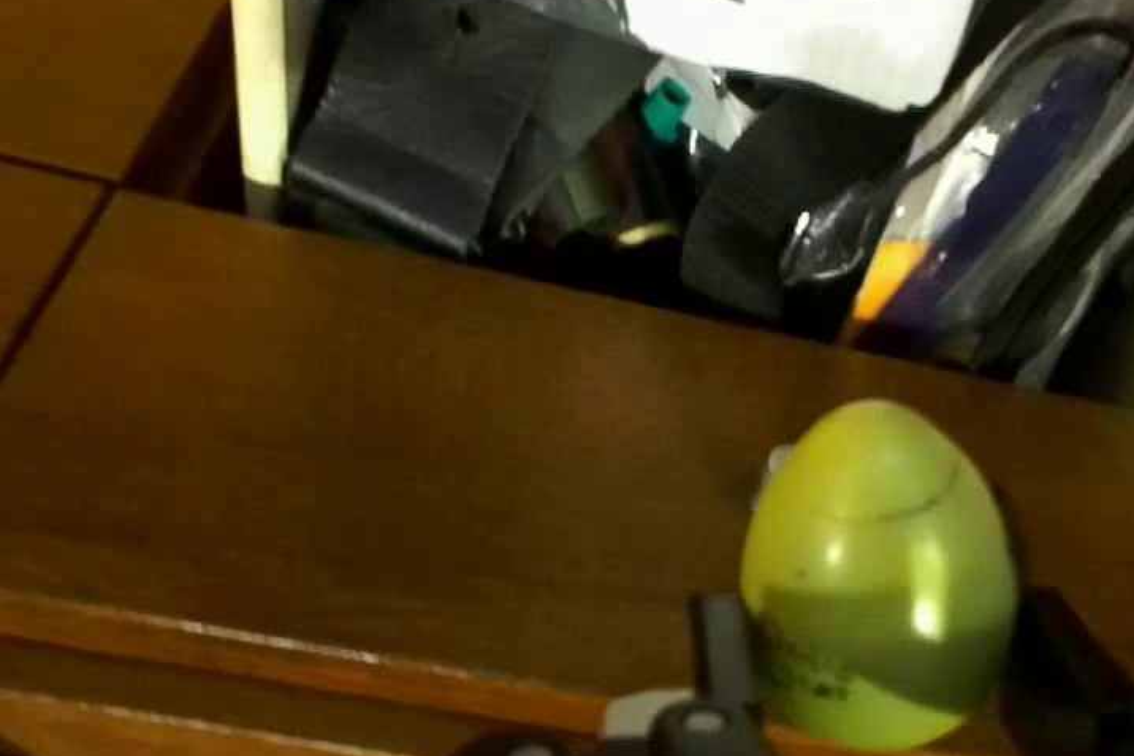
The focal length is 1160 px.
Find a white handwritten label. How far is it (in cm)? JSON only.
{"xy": [843, 21], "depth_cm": 28.3}
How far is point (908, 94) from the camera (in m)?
0.295
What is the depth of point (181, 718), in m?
0.233
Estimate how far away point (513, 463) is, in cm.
27.1
